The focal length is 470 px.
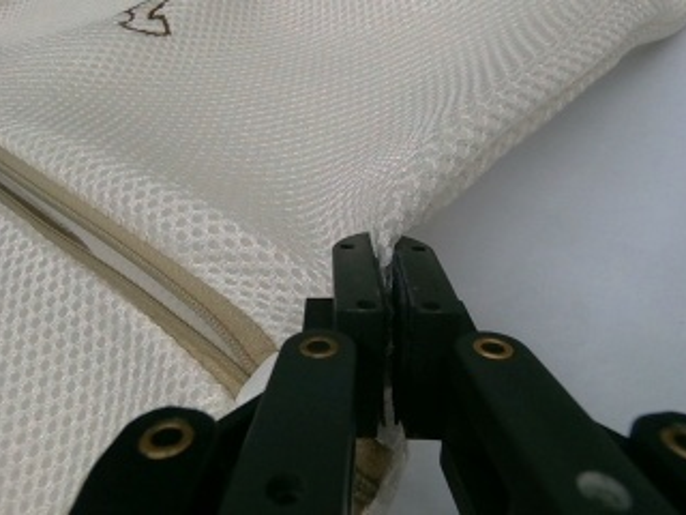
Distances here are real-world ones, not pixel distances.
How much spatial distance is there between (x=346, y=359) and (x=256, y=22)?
0.209 meters

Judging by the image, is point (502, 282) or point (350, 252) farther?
point (502, 282)

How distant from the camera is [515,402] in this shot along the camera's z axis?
2.32 inches

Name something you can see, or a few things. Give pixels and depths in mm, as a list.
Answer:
- zipper (99, 245): 133 mm

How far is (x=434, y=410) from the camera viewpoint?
0.078 m

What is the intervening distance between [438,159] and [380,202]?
0.059 feet

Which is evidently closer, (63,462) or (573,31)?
(63,462)

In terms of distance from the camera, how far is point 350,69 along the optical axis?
0.192 m

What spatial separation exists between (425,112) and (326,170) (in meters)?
0.042

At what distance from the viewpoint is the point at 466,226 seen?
16.6cm

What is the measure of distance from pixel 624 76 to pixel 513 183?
0.076m

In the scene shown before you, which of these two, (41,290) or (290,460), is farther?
(41,290)

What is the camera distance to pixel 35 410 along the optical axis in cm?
11.1

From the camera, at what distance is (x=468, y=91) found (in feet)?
0.551

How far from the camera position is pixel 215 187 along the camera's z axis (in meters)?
0.158

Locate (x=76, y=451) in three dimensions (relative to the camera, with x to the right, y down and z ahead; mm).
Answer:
(-58, 43, 101)

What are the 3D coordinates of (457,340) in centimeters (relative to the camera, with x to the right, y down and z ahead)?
(1.8, 1.3, 7.2)

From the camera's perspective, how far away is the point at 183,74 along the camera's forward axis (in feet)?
0.646
